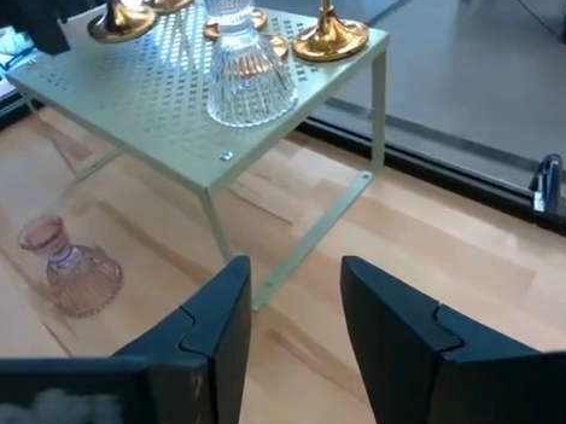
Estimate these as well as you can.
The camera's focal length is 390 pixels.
the gold holder at (x=330, y=41) depth along approach from the fingertips (inches): 10.1
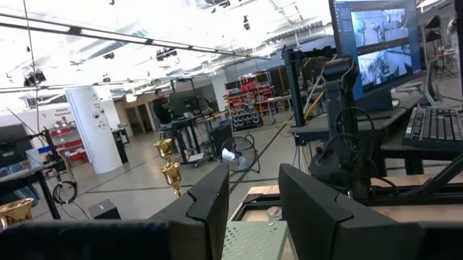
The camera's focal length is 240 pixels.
the tall gold candle stick holder at (x=171, y=169) depth along approach from the fingertips (inches): 9.2
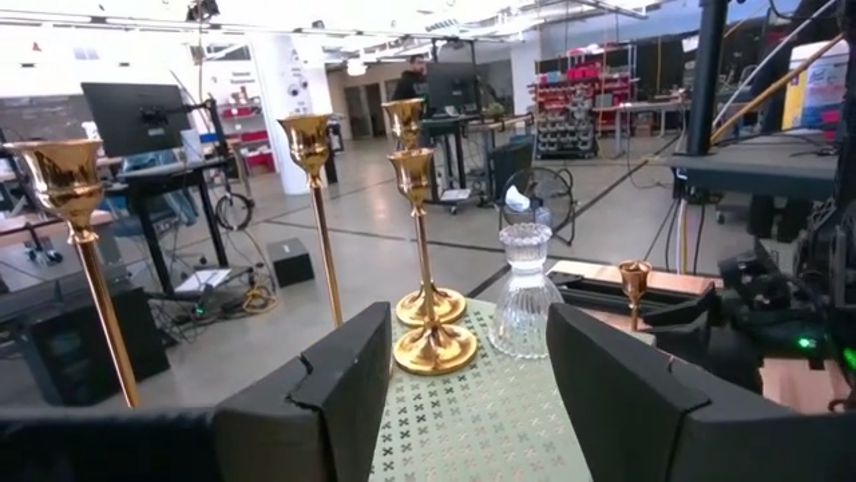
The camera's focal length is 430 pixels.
the gold holder at (x=60, y=161) depth along approach from the fingertips (inches): 3.4
